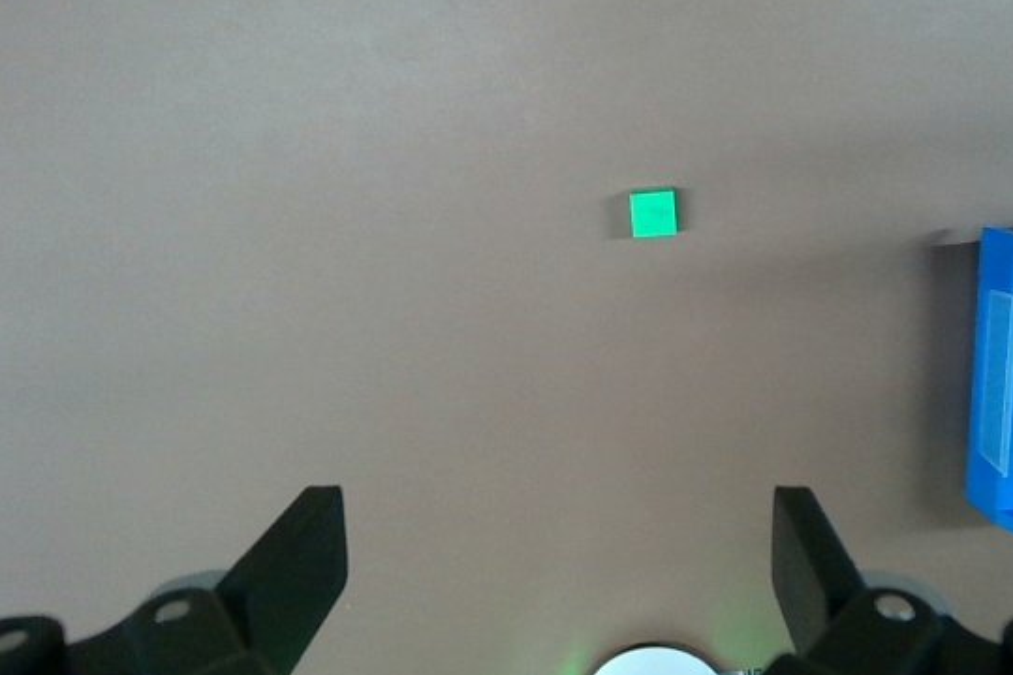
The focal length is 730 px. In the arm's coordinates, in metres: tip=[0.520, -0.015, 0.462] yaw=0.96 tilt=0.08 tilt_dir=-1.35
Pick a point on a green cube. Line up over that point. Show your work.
Green cube: at (651, 205)
Where the gripper would land: (621, 255)
Offset right in the image: about 0.025 m
Offset up in the image: about 0.042 m
Image right, in the arm's axes = (cos(yaw), sin(yaw)) = (cos(0.96), sin(0.96)) = (0.574, 0.819)
Image up, in the arm's axes = (-sin(yaw), cos(yaw)) = (-0.819, 0.574)
Move = offset right * image right + offset up * image up = 0.025 * (0.574, 0.819) + 0.042 * (-0.819, 0.574) = (-0.020, 0.045) m
Goal = tip + move = (0.520, -0.015) + (-0.020, 0.045) = (0.500, 0.030) m
Length of the move = sqrt((-0.020)^2 + 0.045^2) = 0.049 m
Lined up before the move (within 0.02 m)? 0.049 >= 0.02, so no
